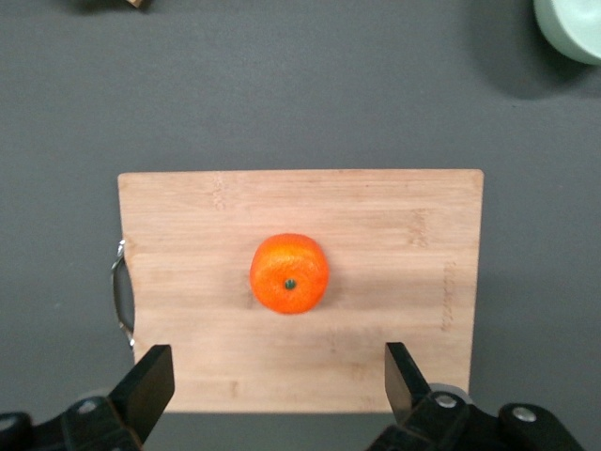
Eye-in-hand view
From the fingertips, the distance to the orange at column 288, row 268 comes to 12 centimeters.
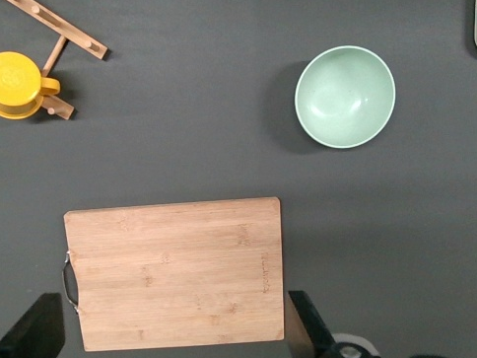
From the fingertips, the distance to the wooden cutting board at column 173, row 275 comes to 45 centimeters.
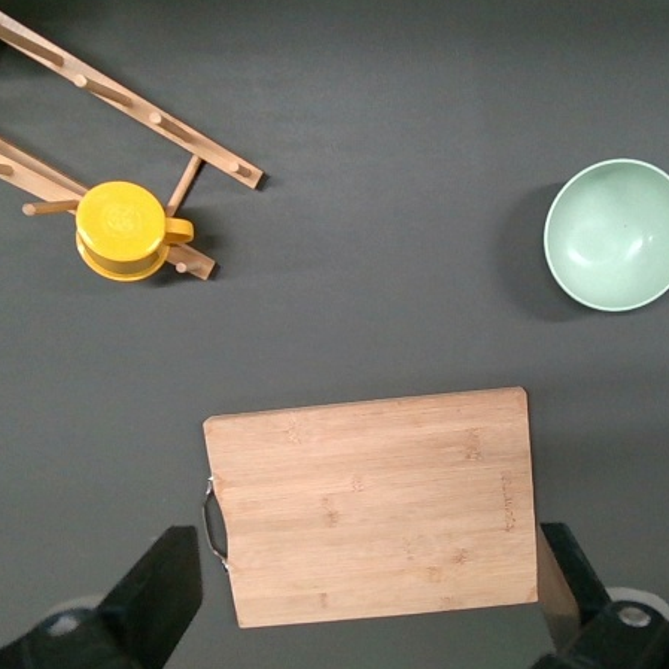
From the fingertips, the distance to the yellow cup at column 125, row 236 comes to 40 centimeters.
